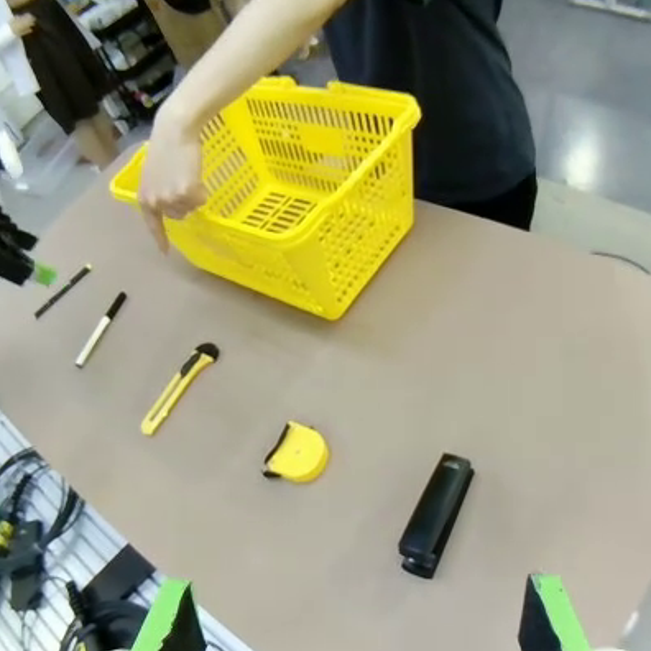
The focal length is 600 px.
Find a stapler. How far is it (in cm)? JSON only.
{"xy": [438, 515], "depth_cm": 53.6}
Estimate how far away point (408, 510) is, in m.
0.591
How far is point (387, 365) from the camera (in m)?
0.683
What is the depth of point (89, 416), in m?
0.770
